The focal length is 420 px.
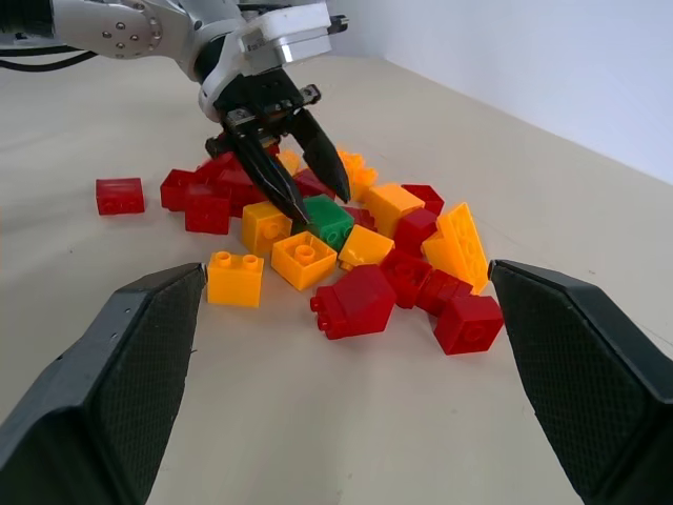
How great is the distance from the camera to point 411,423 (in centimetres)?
20.4

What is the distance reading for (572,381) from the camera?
0.07 m

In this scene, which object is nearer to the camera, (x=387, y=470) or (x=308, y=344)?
(x=387, y=470)

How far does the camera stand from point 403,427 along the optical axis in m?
0.20

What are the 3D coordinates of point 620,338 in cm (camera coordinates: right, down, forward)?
(4.5, 1.4, 6.4)

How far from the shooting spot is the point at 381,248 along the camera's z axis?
0.924ft

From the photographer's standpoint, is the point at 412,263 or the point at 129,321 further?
the point at 412,263

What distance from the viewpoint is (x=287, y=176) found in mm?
272

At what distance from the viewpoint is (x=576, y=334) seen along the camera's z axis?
0.07 m

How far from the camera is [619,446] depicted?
61 mm

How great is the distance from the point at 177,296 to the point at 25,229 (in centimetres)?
26.0

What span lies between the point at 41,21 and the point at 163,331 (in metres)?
0.28

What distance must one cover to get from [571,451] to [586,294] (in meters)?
0.03

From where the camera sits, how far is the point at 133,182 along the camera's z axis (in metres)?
0.31

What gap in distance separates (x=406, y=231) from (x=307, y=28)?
0.502 ft

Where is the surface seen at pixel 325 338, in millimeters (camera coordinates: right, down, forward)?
(-3, 51, 241)

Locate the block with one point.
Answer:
(328, 223)

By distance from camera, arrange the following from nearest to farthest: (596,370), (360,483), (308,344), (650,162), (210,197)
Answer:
(596,370) < (360,483) < (308,344) < (210,197) < (650,162)
